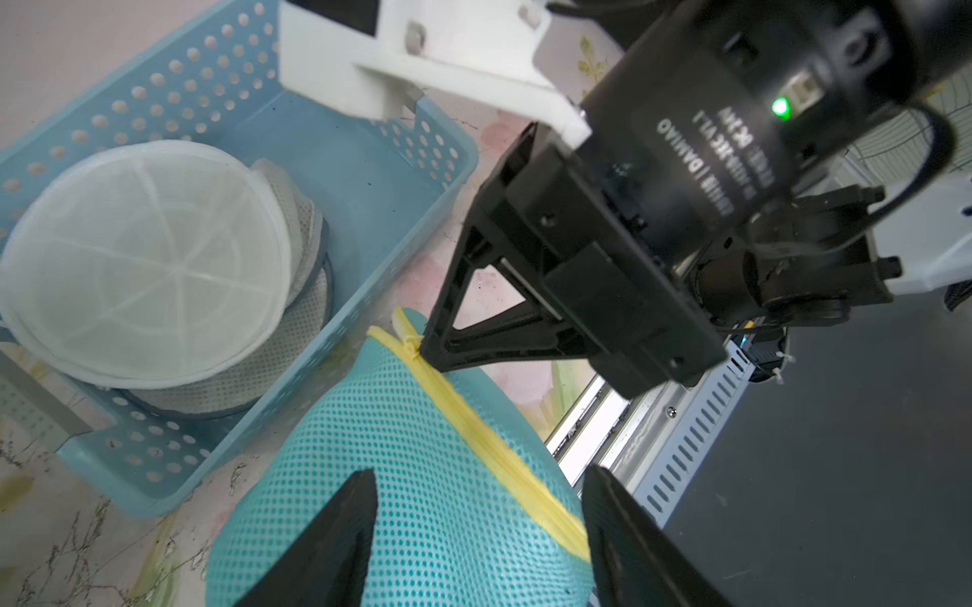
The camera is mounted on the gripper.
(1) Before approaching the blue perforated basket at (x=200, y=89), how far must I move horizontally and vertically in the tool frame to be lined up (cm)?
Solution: Left by 21.9 centimetres, up by 10.2 centimetres
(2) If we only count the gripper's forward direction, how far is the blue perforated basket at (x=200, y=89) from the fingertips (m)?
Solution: 0.246 metres
